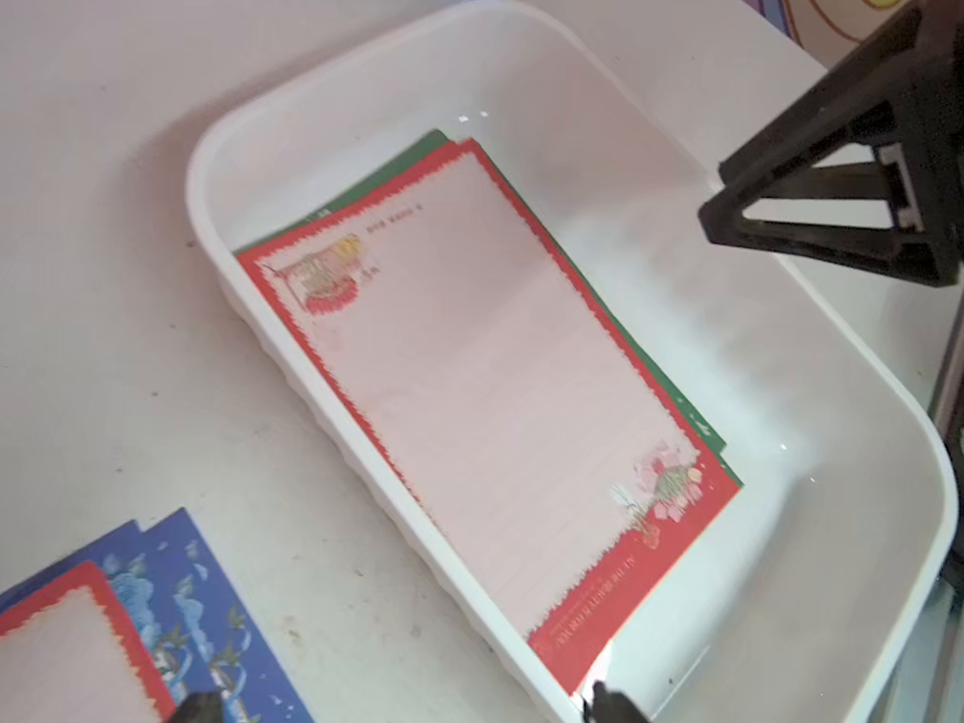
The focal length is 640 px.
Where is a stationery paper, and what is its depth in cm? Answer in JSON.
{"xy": [553, 455], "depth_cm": 33.8}
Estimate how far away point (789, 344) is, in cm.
34.9
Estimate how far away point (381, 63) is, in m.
0.335
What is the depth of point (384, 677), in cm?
28.2
